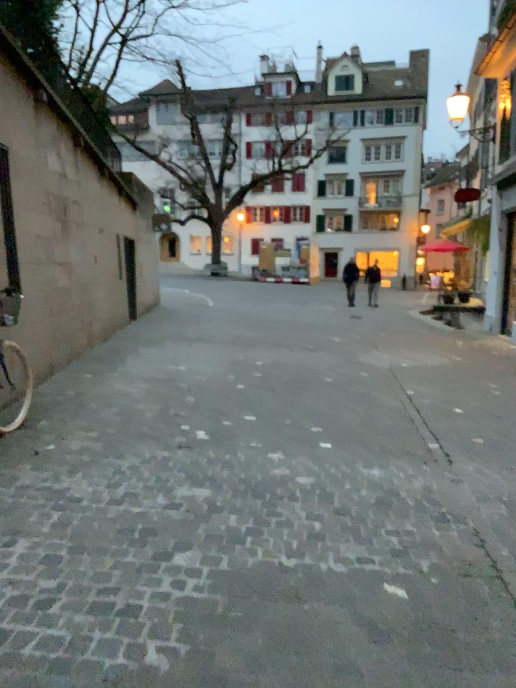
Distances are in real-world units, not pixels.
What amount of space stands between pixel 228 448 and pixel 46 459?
1.26 metres

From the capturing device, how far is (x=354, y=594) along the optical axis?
2.40 m

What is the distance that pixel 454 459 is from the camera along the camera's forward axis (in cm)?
418

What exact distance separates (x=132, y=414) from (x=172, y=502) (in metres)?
1.90

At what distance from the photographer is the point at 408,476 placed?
3826 mm

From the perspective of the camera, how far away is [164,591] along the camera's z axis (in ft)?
7.72

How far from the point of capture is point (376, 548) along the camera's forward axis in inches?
110

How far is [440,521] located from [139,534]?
5.29ft

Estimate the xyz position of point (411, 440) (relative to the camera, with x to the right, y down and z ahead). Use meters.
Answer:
(1.23, 0.83, 4.57)

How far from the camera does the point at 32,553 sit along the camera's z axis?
2607mm

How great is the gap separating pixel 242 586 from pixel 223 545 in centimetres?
36

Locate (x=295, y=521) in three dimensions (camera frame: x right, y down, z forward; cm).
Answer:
(21, 99, 307)

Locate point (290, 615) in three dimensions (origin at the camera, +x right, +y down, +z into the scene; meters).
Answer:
(0.13, 1.09, 2.24)

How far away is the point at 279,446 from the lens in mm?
4328

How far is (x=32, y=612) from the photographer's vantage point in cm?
219

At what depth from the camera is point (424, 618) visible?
2250mm
